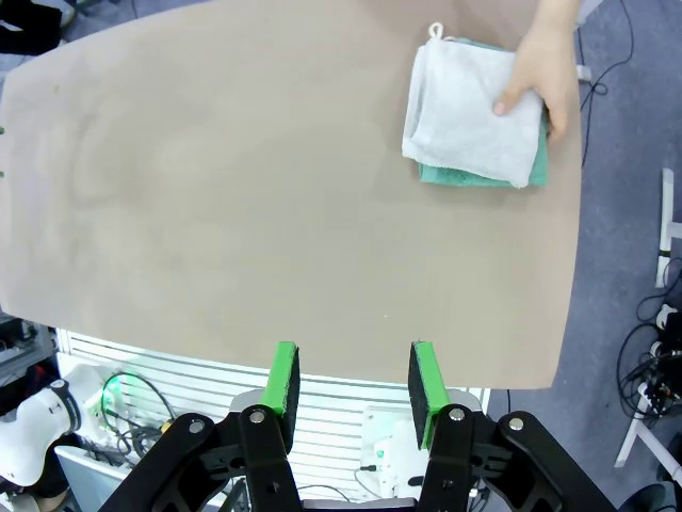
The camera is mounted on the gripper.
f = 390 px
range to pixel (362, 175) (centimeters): 51.9
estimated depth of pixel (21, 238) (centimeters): 63.9
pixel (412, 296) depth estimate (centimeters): 53.3
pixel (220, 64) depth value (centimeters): 52.4
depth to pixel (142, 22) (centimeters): 53.2
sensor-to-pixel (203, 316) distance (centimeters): 58.6
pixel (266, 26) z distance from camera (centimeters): 50.5
